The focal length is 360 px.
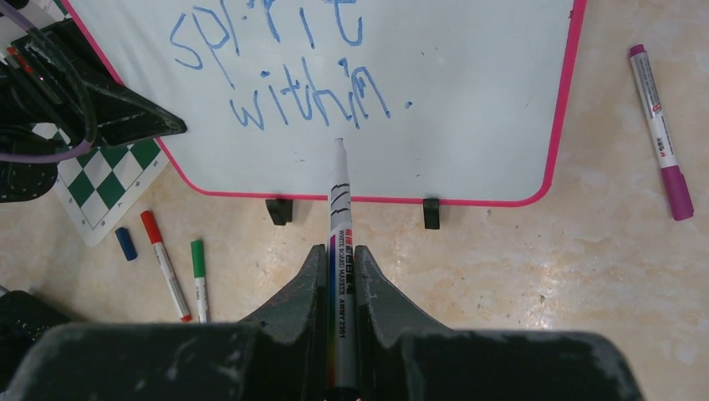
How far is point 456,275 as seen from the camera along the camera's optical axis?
1.062 feet

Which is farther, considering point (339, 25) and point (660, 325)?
point (660, 325)

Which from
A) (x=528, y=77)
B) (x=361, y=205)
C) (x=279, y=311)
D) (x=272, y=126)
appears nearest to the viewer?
(x=279, y=311)

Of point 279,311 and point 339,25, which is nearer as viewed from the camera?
point 279,311

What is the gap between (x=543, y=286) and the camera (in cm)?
30.1

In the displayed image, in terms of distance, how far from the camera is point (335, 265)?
12.0cm

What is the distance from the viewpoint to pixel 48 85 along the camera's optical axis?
0.969 ft

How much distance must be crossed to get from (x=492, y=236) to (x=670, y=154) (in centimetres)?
14.2

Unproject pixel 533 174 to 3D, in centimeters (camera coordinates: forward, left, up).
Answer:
(25.3, -12.5, 2.0)

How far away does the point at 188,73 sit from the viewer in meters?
0.281

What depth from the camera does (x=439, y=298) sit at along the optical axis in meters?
0.328

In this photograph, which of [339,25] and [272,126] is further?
[272,126]

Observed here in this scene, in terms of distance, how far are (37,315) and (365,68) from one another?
1.708 ft

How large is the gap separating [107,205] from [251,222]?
215mm

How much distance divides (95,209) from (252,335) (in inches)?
21.30

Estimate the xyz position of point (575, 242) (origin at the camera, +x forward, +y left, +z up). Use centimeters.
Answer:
(29.5, -18.1, -3.3)

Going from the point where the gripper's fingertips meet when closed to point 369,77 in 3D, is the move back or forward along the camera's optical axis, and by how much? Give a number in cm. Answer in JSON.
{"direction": "forward", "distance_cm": 9.0}

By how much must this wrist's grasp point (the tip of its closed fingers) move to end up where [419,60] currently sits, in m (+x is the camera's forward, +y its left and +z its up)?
(0.072, -0.043, 0.108)

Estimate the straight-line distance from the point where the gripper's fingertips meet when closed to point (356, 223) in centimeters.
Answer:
20.7

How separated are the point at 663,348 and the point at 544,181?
6.43 inches

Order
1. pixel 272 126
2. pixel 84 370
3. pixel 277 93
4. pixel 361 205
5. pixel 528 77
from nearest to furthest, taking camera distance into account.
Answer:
pixel 84 370 < pixel 528 77 < pixel 277 93 < pixel 272 126 < pixel 361 205

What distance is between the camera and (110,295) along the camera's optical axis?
17.81 inches

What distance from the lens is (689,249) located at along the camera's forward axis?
10.68 inches

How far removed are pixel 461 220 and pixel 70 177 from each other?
507 millimetres

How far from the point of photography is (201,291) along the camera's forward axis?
399mm

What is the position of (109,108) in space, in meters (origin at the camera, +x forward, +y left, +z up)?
(0.315, 0.216, 0.083)

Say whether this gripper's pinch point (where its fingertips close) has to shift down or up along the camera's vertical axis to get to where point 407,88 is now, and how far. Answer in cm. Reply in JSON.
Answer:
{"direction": "up", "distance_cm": 9.5}
